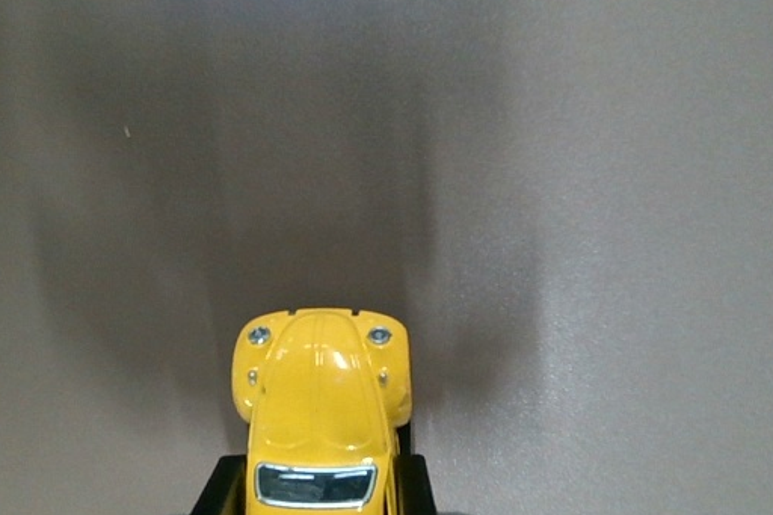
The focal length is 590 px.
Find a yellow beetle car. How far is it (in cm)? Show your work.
Location: (322, 373)
Edges: (248, 468), (391, 468)
Size in the image = 391 - 248 = 143 px
Actual size: about 3.2 cm
Depth = focal length * actual size / size in the image = 590 * 3.2 / 143 = 13.2 cm
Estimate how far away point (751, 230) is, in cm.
15.0
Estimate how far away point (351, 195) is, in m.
0.157
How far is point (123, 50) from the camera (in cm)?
15.5
